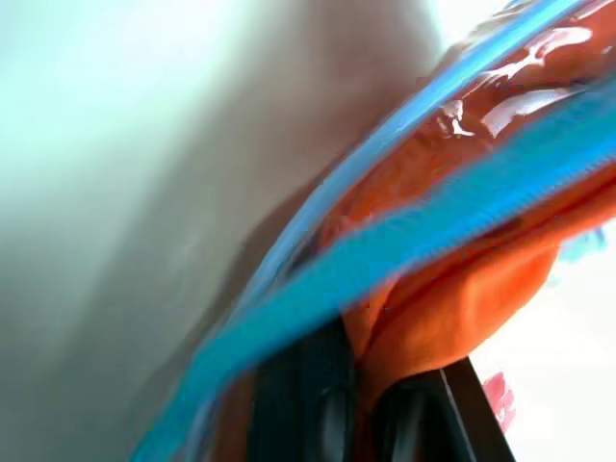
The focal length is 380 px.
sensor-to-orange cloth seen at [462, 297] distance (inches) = 2.4
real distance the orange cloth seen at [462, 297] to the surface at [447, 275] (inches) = 0.2
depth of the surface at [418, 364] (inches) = 2.3
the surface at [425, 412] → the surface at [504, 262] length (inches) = 1.1
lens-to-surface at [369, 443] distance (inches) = 2.5
